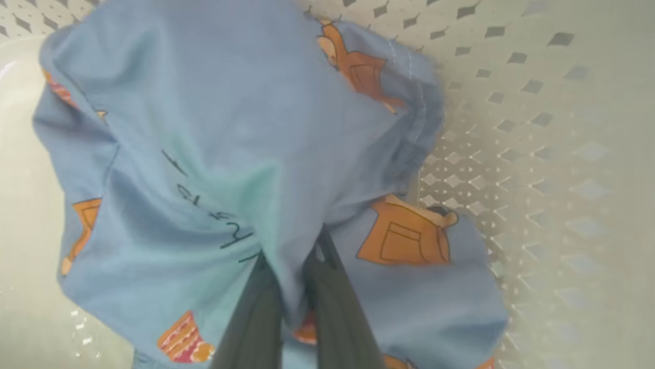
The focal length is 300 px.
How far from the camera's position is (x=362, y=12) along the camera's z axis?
0.343 ft

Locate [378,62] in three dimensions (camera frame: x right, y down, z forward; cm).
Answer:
(2.0, -4.9, 12.0)

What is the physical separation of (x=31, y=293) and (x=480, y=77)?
23.2 cm

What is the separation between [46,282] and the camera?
144 mm

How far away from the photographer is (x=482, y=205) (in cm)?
13.8

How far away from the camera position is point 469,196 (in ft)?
0.466

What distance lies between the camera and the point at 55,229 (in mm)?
143

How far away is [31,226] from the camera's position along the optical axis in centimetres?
14.2

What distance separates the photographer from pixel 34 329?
0.143 meters

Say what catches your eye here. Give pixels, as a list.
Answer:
- clothes [233, 115]

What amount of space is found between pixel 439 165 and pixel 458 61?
0.173ft

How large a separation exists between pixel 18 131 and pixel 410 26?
192mm

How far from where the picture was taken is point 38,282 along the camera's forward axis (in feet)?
0.470

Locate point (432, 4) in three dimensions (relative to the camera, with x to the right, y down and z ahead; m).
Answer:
(0.033, -0.057, 0.094)
